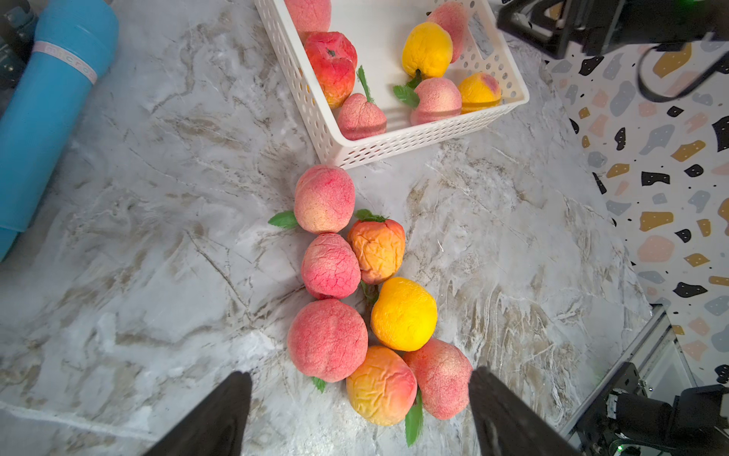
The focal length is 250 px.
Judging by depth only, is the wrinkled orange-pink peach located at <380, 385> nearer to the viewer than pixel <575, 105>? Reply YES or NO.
YES
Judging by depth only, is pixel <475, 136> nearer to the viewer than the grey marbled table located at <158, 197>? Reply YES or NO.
NO
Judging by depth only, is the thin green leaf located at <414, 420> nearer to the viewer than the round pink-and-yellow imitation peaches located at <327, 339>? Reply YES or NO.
NO
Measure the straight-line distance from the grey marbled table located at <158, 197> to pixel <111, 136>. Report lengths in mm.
67 millimetres
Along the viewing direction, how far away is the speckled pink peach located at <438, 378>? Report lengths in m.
0.245 metres
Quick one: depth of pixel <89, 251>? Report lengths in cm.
21.7 centimetres
